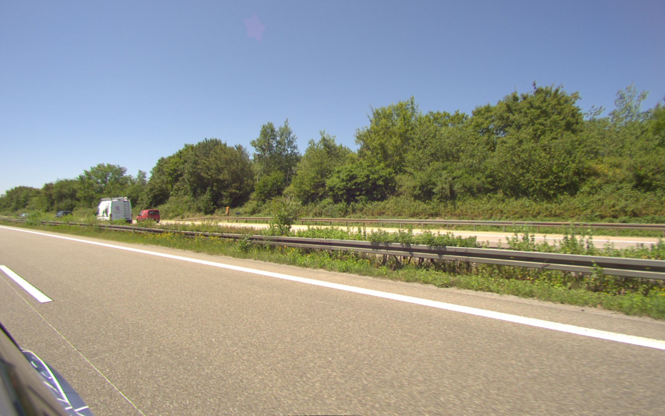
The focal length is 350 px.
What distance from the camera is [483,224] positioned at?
80.2 feet

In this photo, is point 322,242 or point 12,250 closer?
point 322,242

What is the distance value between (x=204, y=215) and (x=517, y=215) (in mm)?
46780

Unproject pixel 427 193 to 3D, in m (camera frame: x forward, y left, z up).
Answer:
(32.99, -9.52, 1.22)

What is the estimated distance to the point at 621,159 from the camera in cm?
2393

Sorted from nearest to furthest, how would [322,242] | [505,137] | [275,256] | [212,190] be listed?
[322,242]
[275,256]
[505,137]
[212,190]

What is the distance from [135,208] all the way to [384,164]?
1046 inches

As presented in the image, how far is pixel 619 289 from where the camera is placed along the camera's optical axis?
5.81m

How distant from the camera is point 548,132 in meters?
28.7

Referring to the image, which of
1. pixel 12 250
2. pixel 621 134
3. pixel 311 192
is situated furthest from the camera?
pixel 311 192

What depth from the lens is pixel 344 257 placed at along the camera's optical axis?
9584 mm

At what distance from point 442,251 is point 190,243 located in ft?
34.1

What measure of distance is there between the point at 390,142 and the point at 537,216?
59.1 feet

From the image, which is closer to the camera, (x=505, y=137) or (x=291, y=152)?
(x=505, y=137)

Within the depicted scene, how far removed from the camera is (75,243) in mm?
16833

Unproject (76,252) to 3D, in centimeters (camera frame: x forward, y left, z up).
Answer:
(1301, 945, -168)

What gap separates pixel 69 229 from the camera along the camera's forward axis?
26.0 metres

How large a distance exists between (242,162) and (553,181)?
43.7 meters

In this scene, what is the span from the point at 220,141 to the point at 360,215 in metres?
35.9

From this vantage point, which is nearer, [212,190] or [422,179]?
[422,179]

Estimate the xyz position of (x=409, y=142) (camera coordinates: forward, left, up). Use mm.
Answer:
(42350, -10135, 7648)

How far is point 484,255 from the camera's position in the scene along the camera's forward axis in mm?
7166

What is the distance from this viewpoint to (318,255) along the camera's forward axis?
10270 mm
